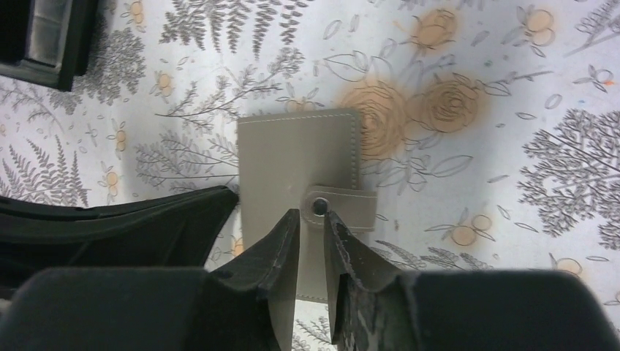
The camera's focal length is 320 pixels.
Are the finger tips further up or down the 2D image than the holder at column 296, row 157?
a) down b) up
a

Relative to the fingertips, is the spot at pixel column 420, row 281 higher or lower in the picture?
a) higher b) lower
b

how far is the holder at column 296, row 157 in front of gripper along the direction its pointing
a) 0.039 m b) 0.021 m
a

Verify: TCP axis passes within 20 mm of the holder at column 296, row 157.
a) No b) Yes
b

